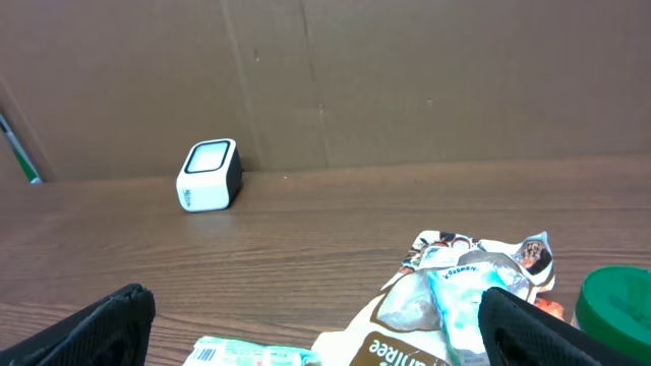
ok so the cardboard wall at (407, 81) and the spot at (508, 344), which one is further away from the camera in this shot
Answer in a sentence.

Of the cardboard wall at (407, 81) and the spot at (508, 344), the one sitting further away is the cardboard wall at (407, 81).

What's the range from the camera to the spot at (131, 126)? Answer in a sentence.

The range from the camera to the spot at (131, 126) is 745 mm.

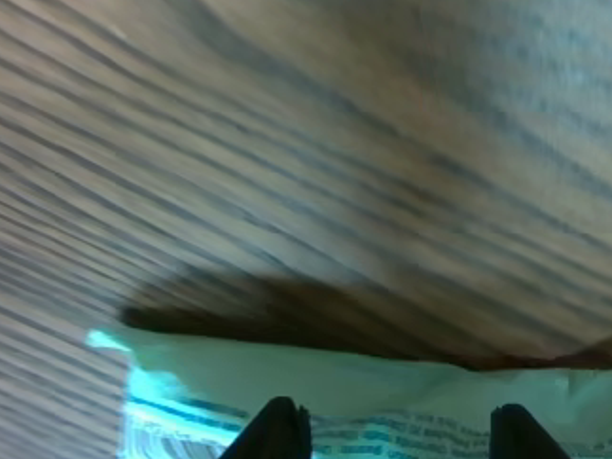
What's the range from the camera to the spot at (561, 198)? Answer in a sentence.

The range from the camera to the spot at (561, 198) is 116 mm.

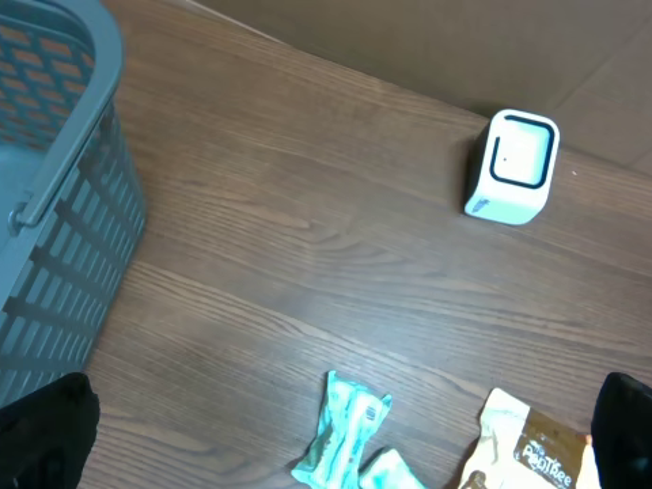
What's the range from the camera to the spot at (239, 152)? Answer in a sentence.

The range from the camera to the spot at (239, 152) is 590 mm.

